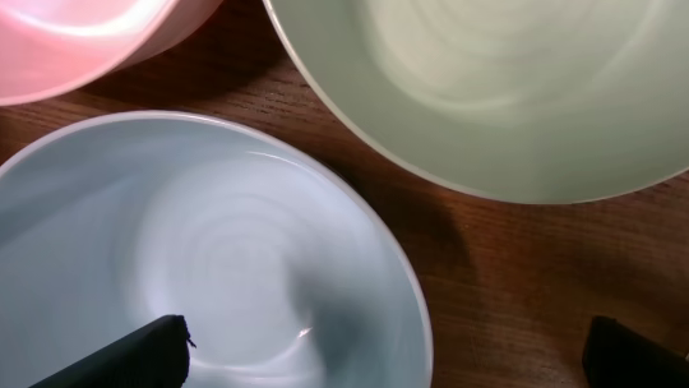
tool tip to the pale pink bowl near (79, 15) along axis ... 6.6 cm
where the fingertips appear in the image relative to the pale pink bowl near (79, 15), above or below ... below
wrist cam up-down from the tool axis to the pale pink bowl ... up by 6.5 cm
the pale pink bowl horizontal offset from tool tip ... left by 9.4 cm
